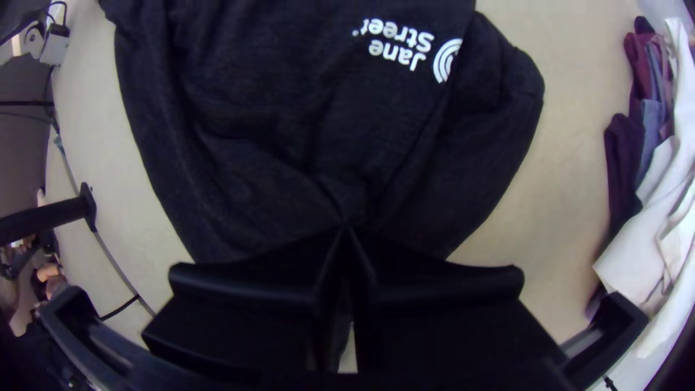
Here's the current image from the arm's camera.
Along the camera's viewing axis, point column 189, row 86 is 12.4 centimeters out.
Seen from the camera, point column 519, row 11 lies further off than point column 473, row 46 by about 2.4 centimeters.
The camera is separated from point column 297, row 219 by 11.9 centimeters.
The depth at point column 515, row 69 is 10.7 centimeters.
From the viewpoint of this photo, point column 227, row 201 is 12.2 centimeters away.
Seen from the camera, point column 263, row 169 lies at a depth of 12.0 centimeters.
